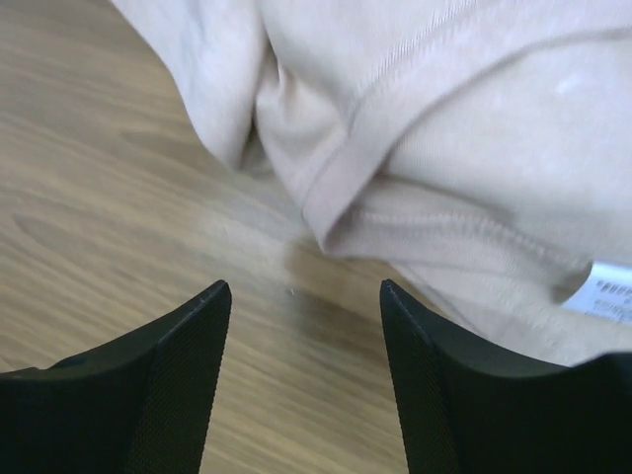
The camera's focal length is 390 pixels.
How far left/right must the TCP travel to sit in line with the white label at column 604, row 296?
I'd say 10.4 cm right.
